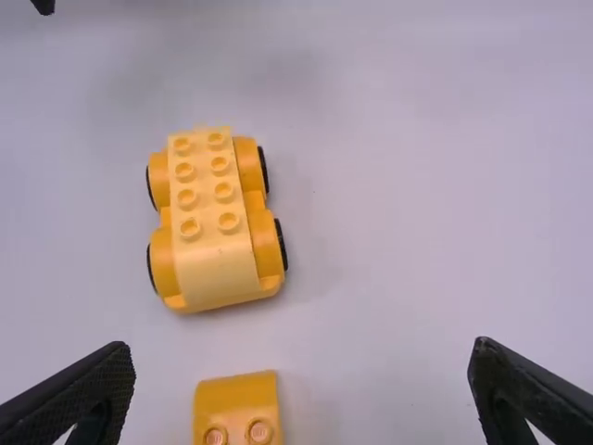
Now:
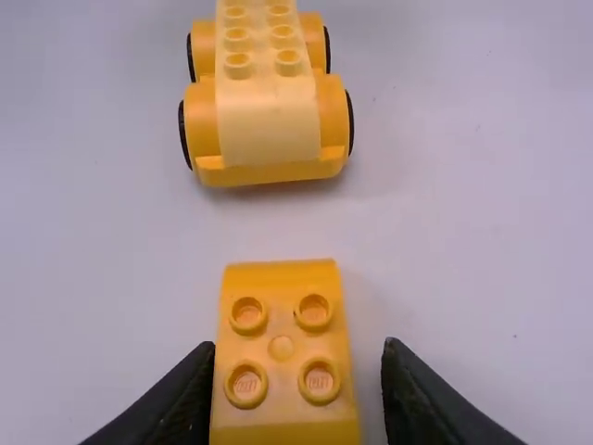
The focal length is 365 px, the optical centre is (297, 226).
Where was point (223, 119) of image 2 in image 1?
[181, 272]
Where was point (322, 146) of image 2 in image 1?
[261, 278]
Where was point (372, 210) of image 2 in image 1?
[309, 315]
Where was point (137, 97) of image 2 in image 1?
[107, 213]
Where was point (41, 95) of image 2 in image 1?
[21, 218]
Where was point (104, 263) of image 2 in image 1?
hidden
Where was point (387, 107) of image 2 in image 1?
[323, 205]
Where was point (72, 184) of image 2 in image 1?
[62, 312]
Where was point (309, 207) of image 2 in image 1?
[259, 316]
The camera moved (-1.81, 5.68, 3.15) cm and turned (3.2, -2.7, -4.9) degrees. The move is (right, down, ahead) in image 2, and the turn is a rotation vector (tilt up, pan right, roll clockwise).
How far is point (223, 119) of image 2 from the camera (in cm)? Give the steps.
Match in image 1: (181, 272)
Lens distortion: small
With the camera's turn undone = (181, 272) rotated by (-3.2, 2.7, 4.9) degrees = (195, 283)
Parallax in y = 283 - 119 = 164 px
Pixels from centre = 283 - 226 = 57 px
Depth = (focal length * move down - pixels from centre * move ahead) / parallax = (365 * 5.68 - 57 * 3.15) / 164 = (2073.2 - 179.55) / 164 = 1893.65 / 164 = 11.5 cm
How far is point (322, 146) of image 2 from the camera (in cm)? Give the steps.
Match in image 1: (261, 278)
Lens distortion: small
With the camera's turn undone = (261, 278) rotated by (-3.2, 2.7, 4.9) degrees = (273, 296)
Parallax in y = 296 - 146 = 150 px
Pixels from centre = 296 - 226 = 70 px
Depth = (focal length * move down - pixels from centre * move ahead) / parallax = (365 * 5.68 - 70 * 3.15) / 150 = (2073.2 - 220.5) / 150 = 1852.7 / 150 = 12.4 cm
